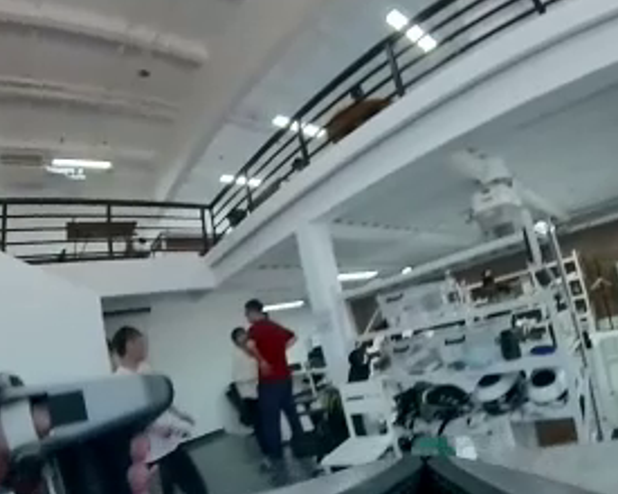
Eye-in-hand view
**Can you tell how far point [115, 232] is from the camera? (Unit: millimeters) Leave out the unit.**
5048

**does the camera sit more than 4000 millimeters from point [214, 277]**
Yes

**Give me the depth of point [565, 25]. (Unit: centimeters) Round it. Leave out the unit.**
146

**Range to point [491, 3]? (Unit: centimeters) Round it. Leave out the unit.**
216

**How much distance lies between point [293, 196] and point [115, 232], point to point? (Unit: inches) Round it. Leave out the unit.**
122

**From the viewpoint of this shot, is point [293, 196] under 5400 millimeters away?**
Yes

